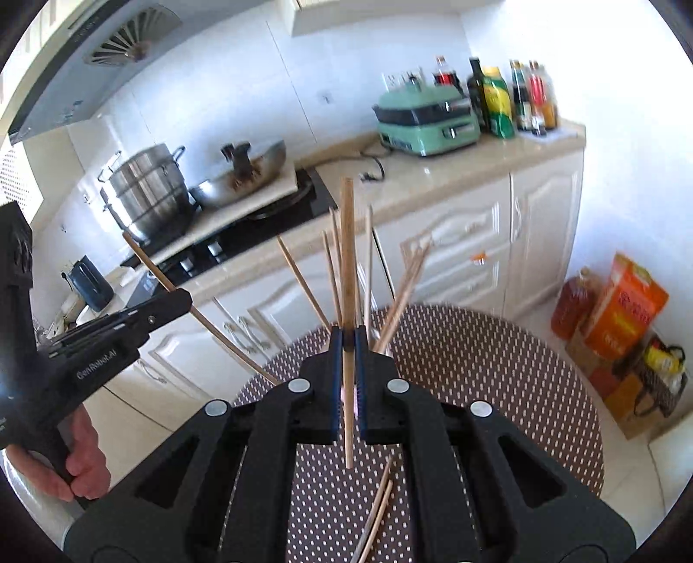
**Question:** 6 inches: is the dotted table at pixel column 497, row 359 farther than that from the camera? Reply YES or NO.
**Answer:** YES

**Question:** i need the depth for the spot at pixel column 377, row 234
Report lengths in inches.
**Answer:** 22.9 inches

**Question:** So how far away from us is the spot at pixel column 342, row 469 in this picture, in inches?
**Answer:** 10.4 inches

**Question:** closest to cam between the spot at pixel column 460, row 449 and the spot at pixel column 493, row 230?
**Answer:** the spot at pixel column 460, row 449

